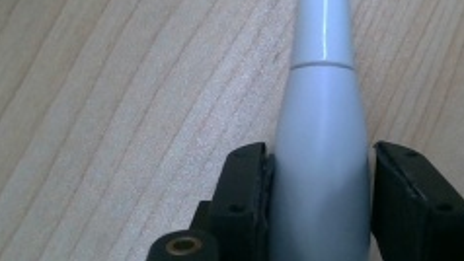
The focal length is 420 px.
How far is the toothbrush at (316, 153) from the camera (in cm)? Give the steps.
Physical size: about 2.0 cm
Edge pixels: (274, 153), (368, 154)
Size in pixels = sqrt((368 - 274)^2 + (154 - 153)^2) = 94 px
Distance from the camera = focal length * physical size / size in pixels = 420 * 2.0 / 94 = 8.9 cm
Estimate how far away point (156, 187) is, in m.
0.11
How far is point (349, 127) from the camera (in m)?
0.09
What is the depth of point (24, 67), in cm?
11.4
